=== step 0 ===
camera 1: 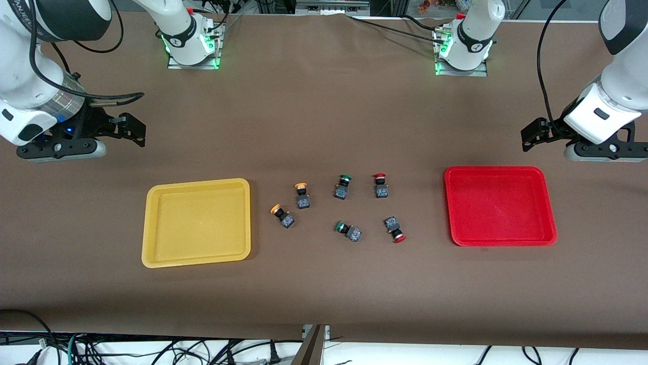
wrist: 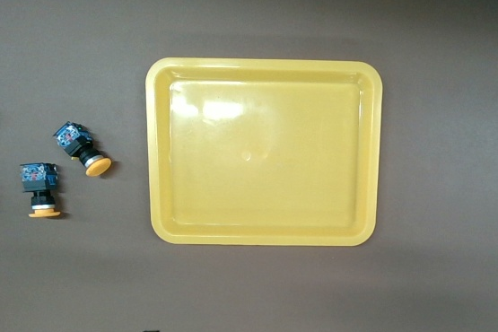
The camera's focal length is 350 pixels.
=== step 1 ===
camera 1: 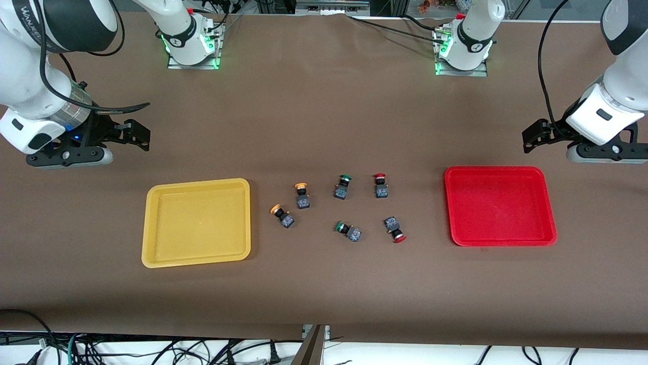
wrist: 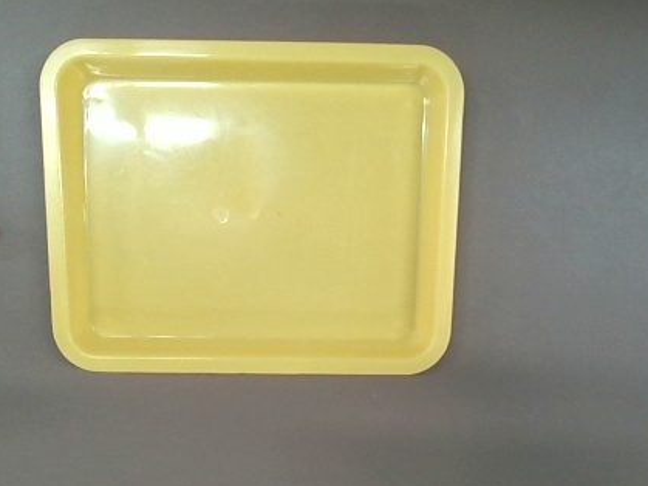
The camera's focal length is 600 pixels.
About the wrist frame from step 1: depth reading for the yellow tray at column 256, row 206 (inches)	20.1
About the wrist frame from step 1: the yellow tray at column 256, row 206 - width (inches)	13.2
